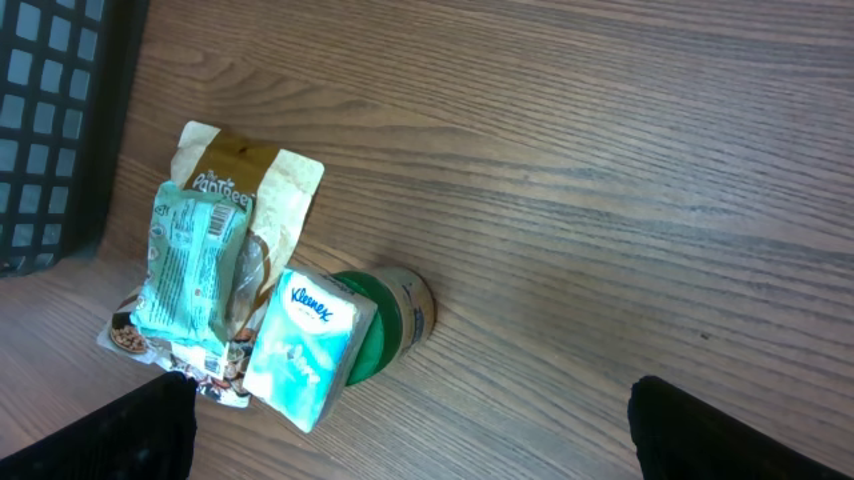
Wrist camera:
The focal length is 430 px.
[request] Are the fingers to the left of the small green-lidded jar?
[reply] no
[request] left or right: the smooth green plastic lid position relative to gripper in the image?
[reply] left
[request] Quick check: is the hand left or right of the teal-and-white Kleenex tissue pack in the frame?
[reply] right
